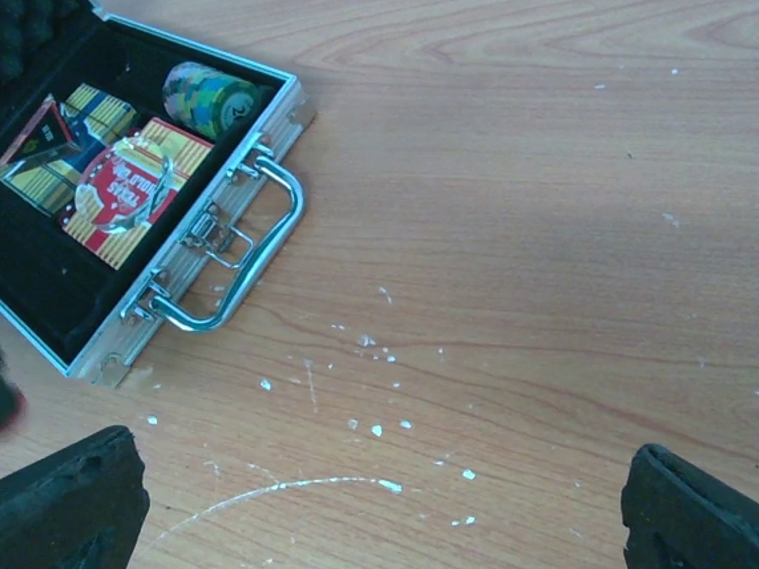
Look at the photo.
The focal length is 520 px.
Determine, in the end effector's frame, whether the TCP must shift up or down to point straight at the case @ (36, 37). Up.
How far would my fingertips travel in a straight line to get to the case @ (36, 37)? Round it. Approximately 41 centimetres.
